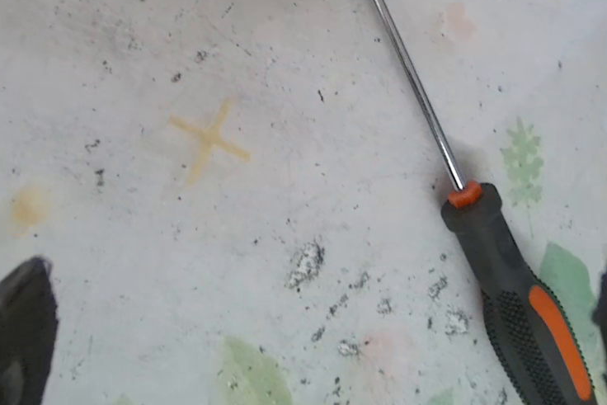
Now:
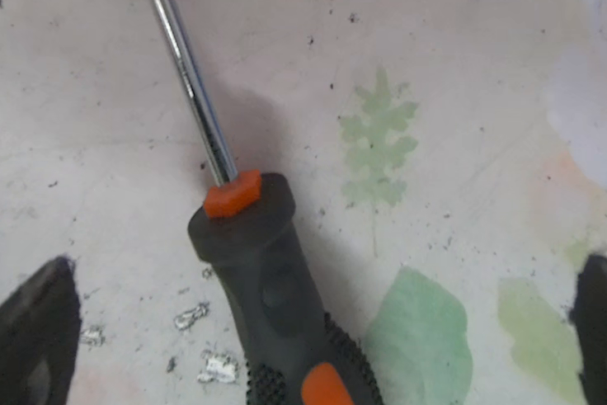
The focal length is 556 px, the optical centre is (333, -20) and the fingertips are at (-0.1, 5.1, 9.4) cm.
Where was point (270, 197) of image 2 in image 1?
[486, 194]
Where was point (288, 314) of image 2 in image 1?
[513, 255]
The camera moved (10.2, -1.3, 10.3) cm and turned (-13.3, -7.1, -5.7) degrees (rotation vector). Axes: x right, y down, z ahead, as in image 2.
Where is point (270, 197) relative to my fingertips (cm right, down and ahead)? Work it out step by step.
Same point in image 1: (486, 194)
Lens distortion: small
Corrected for the turn = (486, 194) rotated by (13.3, 7.1, 5.7) degrees = (535, 78)
Parallax in x = 535 - 270 = 265 px
Pixels from centre = 535 - 333 = 202 px
Depth = (focal length × move right - pixels from centre × move ahead) / parallax = (556 × 10.2 - 202 × 10.3) / 265 = (5671.2 - 2080.6) / 265 = 3590.6 / 265 = 13.5 cm
Right of the camera ≈ -1.5 cm
Down from the camera ≈ 4.9 cm
Offset = (right, down, depth) - fingertips = (-1.5, 4.9, 13.5) - (-0.1, 5.1, 9.4) = (-1.4, -0.2, 4.1) cm
Between the fingers? no
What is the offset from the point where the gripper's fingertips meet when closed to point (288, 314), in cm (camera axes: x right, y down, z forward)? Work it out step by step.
Same point in image 1: (513, 255)
Lens distortion: small
Corrected for the turn = (513, 255) rotated by (13.3, 7.1, 5.7) degrees = (552, 135)
Parallax in x = 552 - 288 = 264 px
Pixels from centre = 552 - 333 = 219 px
Depth = (focal length × move right - pixels from centre × move ahead) / parallax = (556 × 10.2 - 219 × 10.3) / 264 = (5671.2 - 2255.7) / 264 = 3415.5 / 264 = 12.9 cm
Right of the camera ≈ -1.0 cm
Down from the camera ≈ 7.2 cm
Offset = (right, down, depth) - fingertips = (-1.0, 7.2, 12.9) - (-0.1, 5.1, 9.4) = (-0.9, 2.1, 3.5) cm
Between the fingers? no
